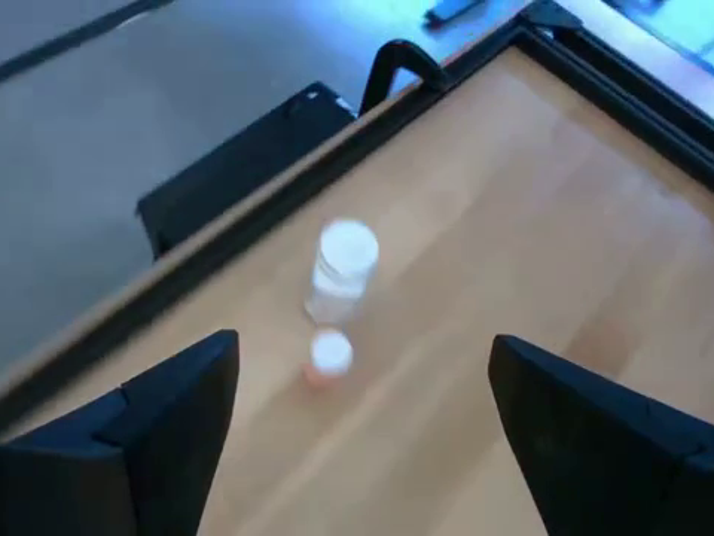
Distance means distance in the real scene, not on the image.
the spot at pixel <386, 91>–the spot at pixel <311, 61> distance - 133.6 cm
front-most of the spot at pixel <386, 91>, the spot at pixel <17, 122> - the spot at pixel <386, 91>
the spot at pixel <555, 128> camera distance - 52.9 cm
direct distance the spot at pixel <341, 103>–the spot at pixel <473, 353> - 68.7 cm
the spot at pixel <341, 103> z-depth - 94.5 cm
true distance the spot at pixel <17, 122> to the spot at pixel <174, 168> - 50.3 cm
